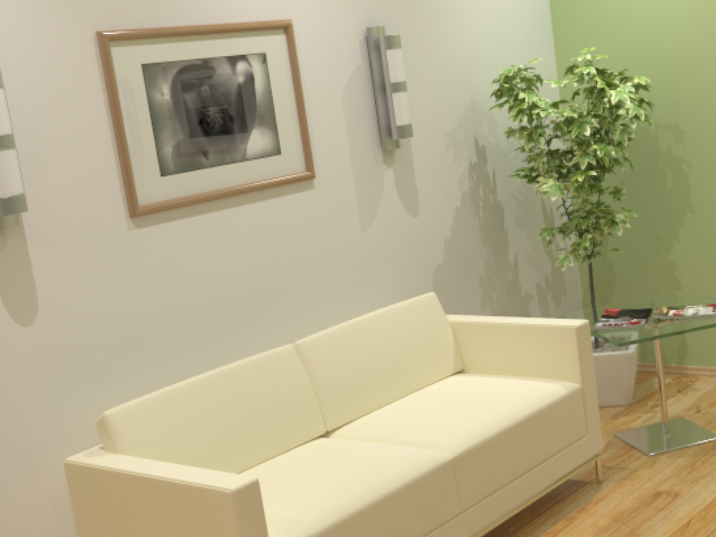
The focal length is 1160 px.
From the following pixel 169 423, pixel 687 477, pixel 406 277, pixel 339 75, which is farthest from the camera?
pixel 406 277

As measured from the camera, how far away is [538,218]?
655 cm

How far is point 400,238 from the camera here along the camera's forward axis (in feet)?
18.6

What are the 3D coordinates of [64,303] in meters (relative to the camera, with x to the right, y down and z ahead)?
(-1.05, 0.13, 4.31)

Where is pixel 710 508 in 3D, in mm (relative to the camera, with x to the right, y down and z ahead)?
(1432, 980, 4597)

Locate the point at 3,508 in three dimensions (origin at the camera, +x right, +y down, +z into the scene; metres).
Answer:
(-1.22, 0.83, 4.14)

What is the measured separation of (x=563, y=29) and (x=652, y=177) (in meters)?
1.00

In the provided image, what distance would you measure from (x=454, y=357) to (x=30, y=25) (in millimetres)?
2305

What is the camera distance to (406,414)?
4.75m

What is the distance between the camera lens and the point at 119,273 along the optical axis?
448cm

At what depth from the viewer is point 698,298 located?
563 centimetres

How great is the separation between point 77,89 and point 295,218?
117cm

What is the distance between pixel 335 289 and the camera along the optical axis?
17.5 ft

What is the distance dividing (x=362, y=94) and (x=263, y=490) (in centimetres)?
212

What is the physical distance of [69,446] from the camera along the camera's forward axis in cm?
433

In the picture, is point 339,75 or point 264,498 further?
point 339,75

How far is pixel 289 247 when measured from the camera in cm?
512

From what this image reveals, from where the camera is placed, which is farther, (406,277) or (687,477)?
(406,277)

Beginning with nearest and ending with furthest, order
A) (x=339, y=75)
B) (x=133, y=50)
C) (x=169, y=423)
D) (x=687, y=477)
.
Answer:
1. (x=169, y=423)
2. (x=133, y=50)
3. (x=687, y=477)
4. (x=339, y=75)

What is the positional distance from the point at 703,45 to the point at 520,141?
3.65ft

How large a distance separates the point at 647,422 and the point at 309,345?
6.60 feet

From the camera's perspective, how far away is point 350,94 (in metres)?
5.40

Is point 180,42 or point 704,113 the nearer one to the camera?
point 180,42
